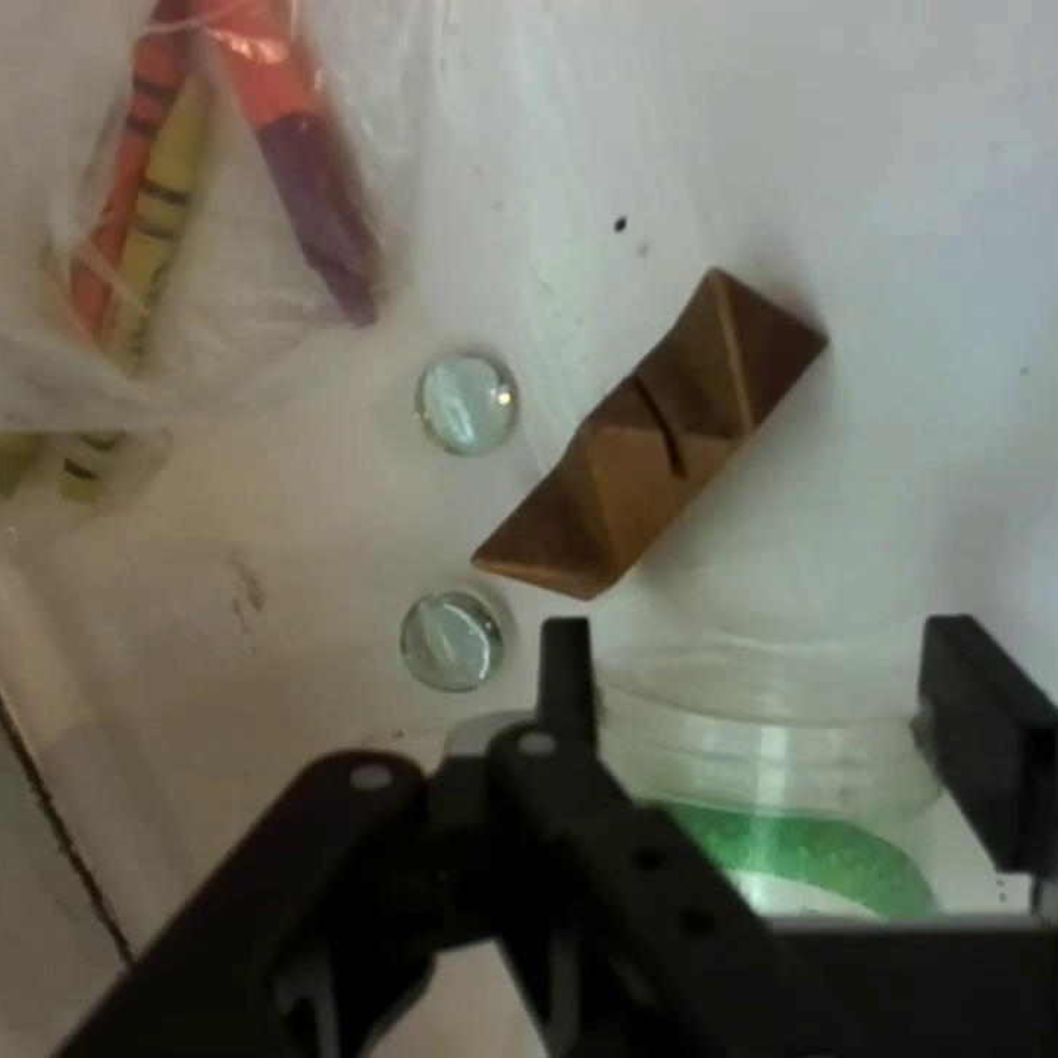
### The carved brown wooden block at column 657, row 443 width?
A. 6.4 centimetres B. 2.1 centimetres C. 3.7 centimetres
B

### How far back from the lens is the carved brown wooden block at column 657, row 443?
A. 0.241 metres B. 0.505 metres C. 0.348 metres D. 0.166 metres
D

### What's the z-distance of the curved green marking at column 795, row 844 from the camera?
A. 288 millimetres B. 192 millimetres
B

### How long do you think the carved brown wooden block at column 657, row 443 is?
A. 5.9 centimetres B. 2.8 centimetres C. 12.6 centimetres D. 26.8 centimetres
A

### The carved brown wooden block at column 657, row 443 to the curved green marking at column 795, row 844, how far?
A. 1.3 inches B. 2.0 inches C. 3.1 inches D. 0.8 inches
C

